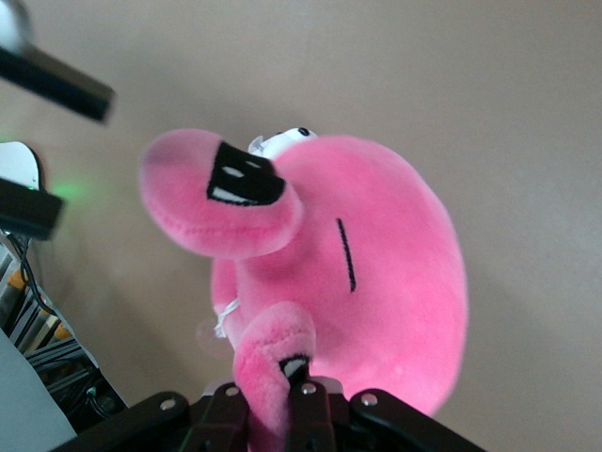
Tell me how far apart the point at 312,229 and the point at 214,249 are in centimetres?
4.5

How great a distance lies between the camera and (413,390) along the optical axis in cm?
17.7

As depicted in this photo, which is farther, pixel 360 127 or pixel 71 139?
pixel 71 139

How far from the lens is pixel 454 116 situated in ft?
1.621

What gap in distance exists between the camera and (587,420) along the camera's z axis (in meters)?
0.469

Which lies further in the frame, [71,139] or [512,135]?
[71,139]

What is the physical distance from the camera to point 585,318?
0.460 metres

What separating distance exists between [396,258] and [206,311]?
0.574 metres

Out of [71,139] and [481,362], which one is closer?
[481,362]

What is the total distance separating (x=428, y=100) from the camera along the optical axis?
1.655ft

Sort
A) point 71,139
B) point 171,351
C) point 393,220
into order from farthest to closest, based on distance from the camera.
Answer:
point 71,139 > point 171,351 > point 393,220

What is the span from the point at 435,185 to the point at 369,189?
0.371 metres

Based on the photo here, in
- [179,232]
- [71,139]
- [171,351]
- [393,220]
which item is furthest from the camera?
[71,139]

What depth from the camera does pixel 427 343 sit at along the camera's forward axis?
0.538ft

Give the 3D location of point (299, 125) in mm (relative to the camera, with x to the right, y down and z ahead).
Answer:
(-6, -161, 578)

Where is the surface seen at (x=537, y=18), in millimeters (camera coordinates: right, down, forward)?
(292, -261, 450)

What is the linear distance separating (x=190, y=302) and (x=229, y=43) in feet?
1.538

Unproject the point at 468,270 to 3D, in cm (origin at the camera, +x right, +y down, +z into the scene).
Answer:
(22.9, 6.0, 50.3)

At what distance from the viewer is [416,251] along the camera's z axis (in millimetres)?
171

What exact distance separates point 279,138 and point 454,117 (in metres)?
0.247

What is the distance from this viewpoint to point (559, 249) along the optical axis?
463mm

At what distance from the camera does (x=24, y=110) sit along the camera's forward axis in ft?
2.691
